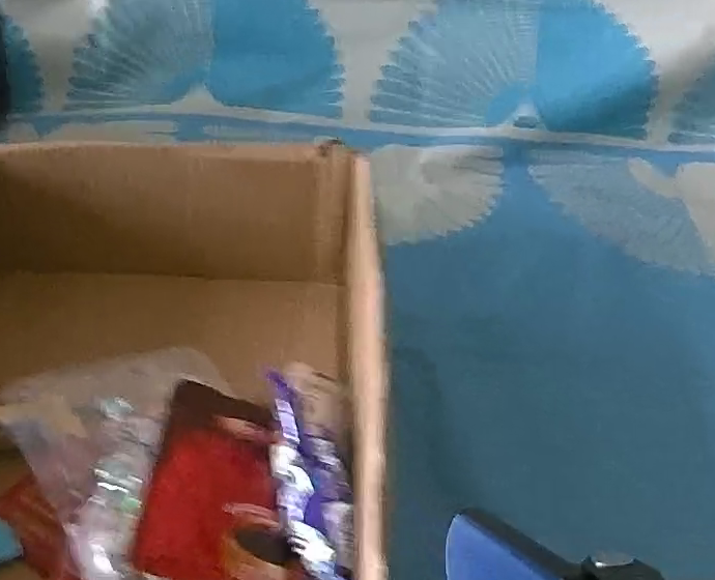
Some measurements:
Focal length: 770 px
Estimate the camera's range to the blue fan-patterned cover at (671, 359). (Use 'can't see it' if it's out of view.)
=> 51.8 cm
